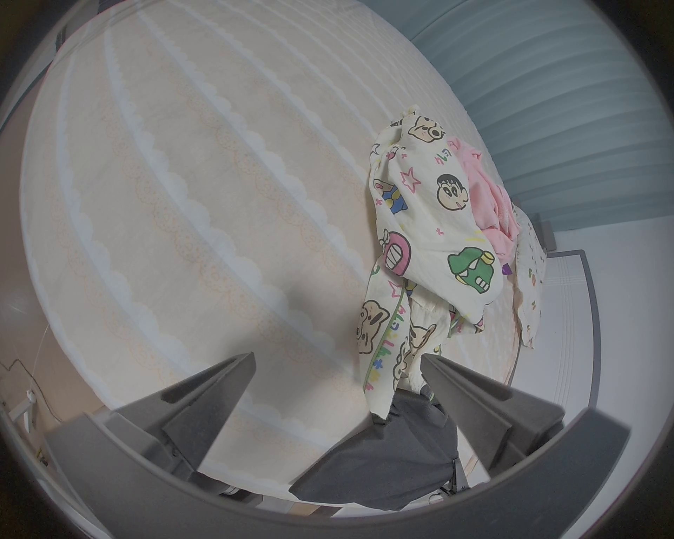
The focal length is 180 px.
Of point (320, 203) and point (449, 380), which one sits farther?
point (320, 203)

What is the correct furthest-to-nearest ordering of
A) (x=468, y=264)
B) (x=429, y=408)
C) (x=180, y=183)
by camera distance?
(x=429, y=408)
(x=468, y=264)
(x=180, y=183)

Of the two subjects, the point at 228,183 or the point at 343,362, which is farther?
the point at 343,362

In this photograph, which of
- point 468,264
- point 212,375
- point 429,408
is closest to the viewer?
point 212,375

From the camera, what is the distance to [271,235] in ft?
0.450

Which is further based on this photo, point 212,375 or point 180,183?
point 180,183

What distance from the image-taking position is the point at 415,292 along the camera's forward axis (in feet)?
0.544

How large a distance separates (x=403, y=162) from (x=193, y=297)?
0.703 ft

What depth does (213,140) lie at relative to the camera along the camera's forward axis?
0.113 m

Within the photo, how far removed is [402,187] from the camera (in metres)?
0.157

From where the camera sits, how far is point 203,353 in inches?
4.05

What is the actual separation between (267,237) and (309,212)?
4.3 cm

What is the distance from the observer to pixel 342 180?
174mm

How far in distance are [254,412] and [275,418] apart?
0.019 meters

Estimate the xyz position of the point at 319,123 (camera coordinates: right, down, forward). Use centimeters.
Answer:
(-1.8, -16.0, 16.6)

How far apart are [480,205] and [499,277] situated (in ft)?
0.342

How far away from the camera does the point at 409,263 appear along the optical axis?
0.139 meters

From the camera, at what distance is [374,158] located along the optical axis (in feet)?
0.640

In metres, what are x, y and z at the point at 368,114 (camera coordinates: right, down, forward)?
(0.047, -0.220, 0.207)

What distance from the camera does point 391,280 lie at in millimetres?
170

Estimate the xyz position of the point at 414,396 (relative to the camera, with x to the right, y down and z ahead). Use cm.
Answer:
(8.0, 13.0, 15.4)

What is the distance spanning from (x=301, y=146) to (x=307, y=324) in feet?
0.538

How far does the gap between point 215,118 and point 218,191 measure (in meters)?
0.077
